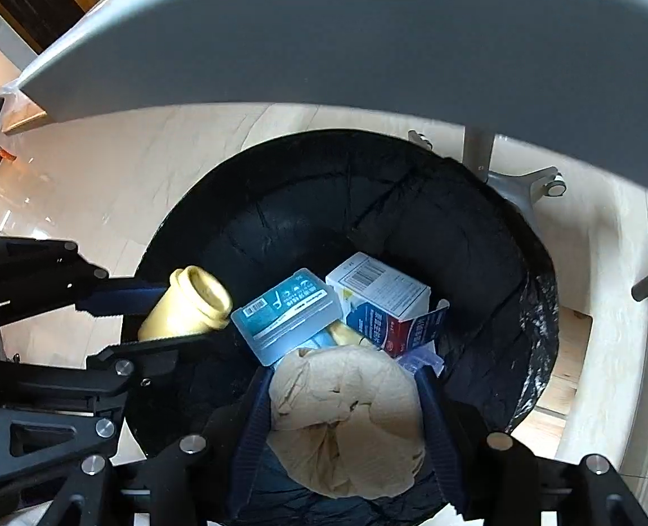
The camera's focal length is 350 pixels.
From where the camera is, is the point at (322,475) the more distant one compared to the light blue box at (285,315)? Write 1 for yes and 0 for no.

0

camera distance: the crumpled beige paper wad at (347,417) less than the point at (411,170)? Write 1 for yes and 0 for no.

1

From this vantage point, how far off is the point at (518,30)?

32 mm

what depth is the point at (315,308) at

272 mm

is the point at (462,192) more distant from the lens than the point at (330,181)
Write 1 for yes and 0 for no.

0

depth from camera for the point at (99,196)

1276 mm

